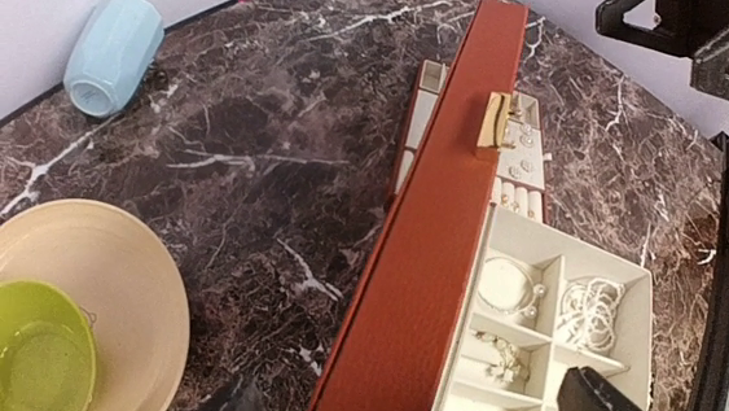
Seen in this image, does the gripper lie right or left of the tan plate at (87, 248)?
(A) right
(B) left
(A) right
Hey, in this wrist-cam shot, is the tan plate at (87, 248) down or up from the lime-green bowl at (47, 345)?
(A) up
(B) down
(A) up
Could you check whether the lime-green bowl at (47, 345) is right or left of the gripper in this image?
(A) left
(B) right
(A) left
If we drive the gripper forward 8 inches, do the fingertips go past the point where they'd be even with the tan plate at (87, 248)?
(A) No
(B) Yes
(B) Yes
